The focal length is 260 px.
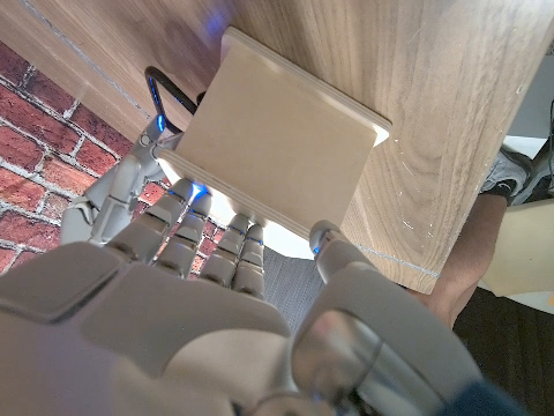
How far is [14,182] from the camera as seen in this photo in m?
0.475

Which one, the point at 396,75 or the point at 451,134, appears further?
the point at 451,134

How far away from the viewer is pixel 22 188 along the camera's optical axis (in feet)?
1.602

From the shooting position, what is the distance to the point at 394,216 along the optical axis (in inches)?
15.02

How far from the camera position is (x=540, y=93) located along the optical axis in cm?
104.3

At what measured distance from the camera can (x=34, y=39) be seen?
14.19 inches

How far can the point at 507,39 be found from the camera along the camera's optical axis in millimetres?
147

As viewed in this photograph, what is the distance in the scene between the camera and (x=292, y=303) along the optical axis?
225.2 cm

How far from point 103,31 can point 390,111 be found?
0.306 metres

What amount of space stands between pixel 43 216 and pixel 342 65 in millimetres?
678

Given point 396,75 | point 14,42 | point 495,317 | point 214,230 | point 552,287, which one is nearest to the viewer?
point 396,75

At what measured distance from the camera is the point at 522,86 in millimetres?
165

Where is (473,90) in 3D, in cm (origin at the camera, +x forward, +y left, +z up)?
(17.7, -11.8, 6.6)

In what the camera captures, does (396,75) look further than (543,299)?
No

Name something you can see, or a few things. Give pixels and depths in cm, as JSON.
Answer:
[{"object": "top panel", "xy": [281, 143], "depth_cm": 19.0}]

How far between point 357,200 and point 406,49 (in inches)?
9.16

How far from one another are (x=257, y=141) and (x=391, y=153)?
0.142 m

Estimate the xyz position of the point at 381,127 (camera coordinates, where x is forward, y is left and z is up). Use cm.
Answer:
(21.6, -7.9, 5.7)
